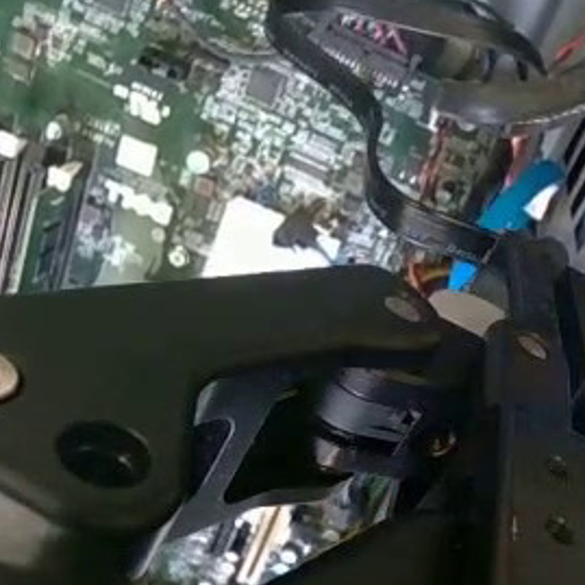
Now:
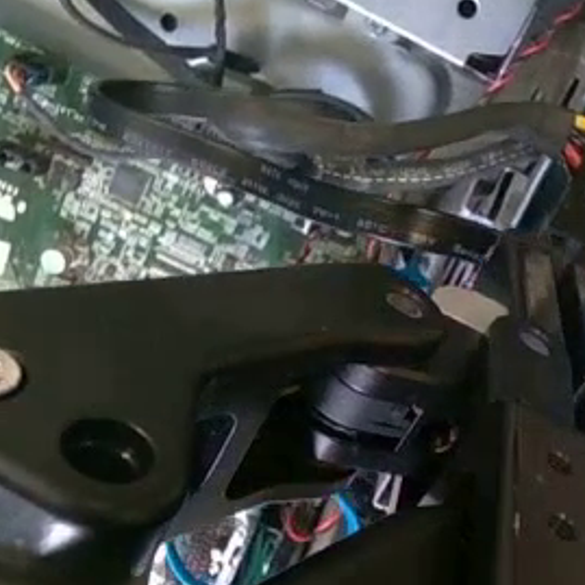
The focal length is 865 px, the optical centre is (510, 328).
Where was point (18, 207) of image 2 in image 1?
[163, 111]
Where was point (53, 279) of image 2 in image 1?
[196, 180]
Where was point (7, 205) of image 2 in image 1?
[153, 110]
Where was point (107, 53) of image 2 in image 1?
out of view
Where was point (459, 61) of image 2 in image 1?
out of view
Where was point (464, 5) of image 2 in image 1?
out of view
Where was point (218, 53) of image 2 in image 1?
out of view
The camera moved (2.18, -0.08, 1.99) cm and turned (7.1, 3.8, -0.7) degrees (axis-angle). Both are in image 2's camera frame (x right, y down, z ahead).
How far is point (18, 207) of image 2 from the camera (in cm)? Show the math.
Same point in image 1: (163, 111)
Lens distortion: too large to triangulate
Depth by eye ≈ 29.6 cm
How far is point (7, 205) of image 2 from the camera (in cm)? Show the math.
Same point in image 1: (153, 110)
Lens distortion: too large to triangulate
Depth by eye ≈ 29.5 cm
